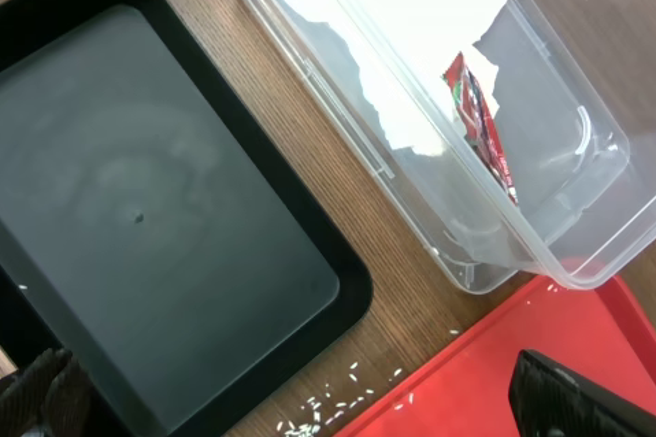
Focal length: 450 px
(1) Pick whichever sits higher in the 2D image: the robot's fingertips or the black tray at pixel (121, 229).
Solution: The black tray at pixel (121, 229).
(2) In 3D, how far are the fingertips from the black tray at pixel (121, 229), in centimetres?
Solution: 22.4cm.
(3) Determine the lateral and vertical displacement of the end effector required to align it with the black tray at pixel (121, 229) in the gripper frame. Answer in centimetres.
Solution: 11.5cm left; 6.2cm down.
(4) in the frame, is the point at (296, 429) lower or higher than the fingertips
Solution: Lower.
